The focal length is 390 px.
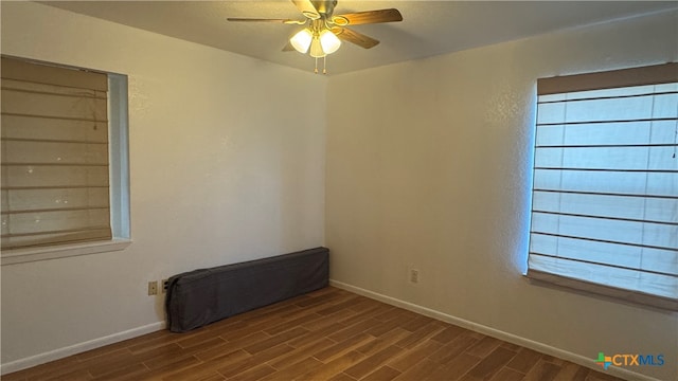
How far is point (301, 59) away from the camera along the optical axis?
3594mm

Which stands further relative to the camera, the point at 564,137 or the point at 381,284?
the point at 381,284

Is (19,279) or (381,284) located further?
(381,284)

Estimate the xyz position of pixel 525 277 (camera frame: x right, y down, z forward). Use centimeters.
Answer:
(139, 65, 289)

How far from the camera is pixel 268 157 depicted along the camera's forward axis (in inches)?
148

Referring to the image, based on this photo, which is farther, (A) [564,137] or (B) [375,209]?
(B) [375,209]

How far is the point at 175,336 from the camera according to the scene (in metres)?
2.97

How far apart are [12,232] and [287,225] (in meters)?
2.16

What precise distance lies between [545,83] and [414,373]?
2170 mm

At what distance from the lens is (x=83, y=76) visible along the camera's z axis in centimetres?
269

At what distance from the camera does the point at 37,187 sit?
8.43 feet

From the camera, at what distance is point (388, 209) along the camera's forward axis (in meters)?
3.74

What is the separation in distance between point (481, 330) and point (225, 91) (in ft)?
9.56

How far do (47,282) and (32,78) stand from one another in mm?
1319

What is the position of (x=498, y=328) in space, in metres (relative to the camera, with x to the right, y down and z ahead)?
(1.25, 1.08, 3.05)

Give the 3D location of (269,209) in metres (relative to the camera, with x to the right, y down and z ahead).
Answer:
(-0.68, 0.18, 3.80)

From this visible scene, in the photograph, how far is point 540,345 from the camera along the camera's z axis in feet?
9.29

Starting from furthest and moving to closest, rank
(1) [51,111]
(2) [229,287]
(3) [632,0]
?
1. (2) [229,287]
2. (1) [51,111]
3. (3) [632,0]

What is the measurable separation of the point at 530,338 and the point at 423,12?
2.42 m

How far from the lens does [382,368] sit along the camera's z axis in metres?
2.59

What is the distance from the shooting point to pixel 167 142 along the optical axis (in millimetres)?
3025

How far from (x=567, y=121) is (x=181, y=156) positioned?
2853 millimetres

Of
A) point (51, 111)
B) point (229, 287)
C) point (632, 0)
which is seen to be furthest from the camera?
point (229, 287)
